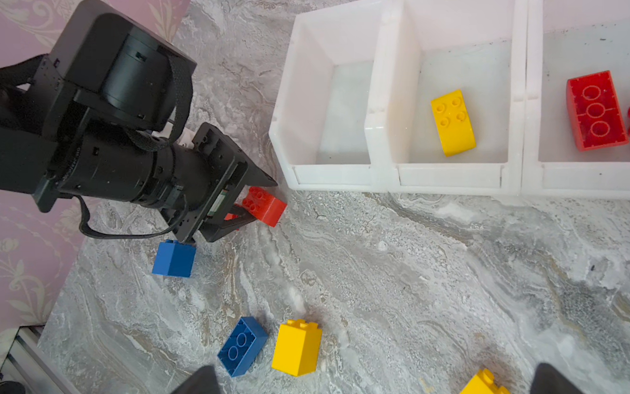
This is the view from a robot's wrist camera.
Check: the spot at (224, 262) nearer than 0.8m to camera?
yep

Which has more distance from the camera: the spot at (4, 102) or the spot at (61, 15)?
I'd go with the spot at (61, 15).

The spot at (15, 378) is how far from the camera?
Its depth is about 0.623m.

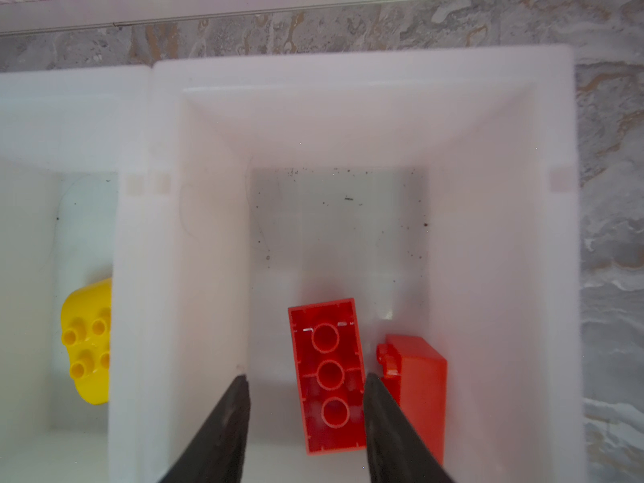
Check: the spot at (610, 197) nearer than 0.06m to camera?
nope

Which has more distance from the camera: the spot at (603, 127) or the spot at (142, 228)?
I'd go with the spot at (603, 127).

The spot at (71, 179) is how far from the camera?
Its depth is about 0.157m.

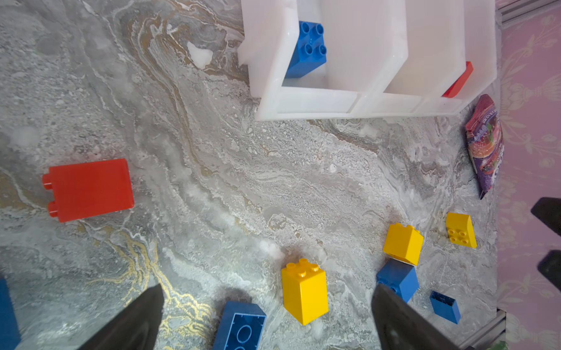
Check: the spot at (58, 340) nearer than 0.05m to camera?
nope

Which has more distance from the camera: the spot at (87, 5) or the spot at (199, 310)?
I'd go with the spot at (199, 310).

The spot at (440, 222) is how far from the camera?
Its depth is about 0.410m.

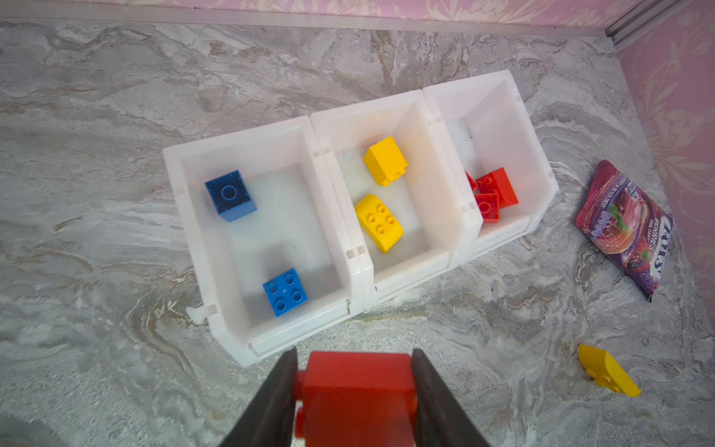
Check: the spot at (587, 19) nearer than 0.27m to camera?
nope

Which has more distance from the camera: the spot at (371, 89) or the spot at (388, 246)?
I'd go with the spot at (371, 89).

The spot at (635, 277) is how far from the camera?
Its depth is about 0.367m.

